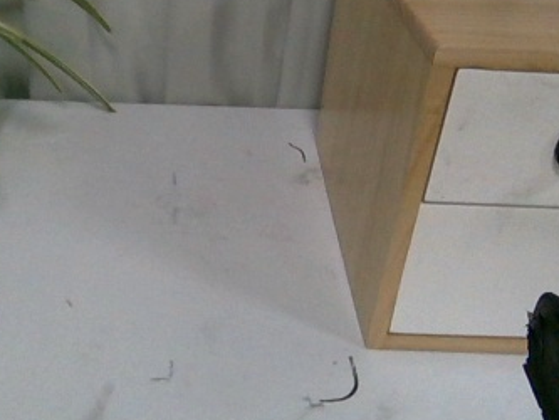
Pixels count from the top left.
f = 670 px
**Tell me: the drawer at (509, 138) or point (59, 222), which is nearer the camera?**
the drawer at (509, 138)

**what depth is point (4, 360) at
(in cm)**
approximately 40.7 cm

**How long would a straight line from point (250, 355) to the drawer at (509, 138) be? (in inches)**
approximately 8.0 in

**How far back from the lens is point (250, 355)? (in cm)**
approximately 43.6 cm

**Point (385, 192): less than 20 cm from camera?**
no

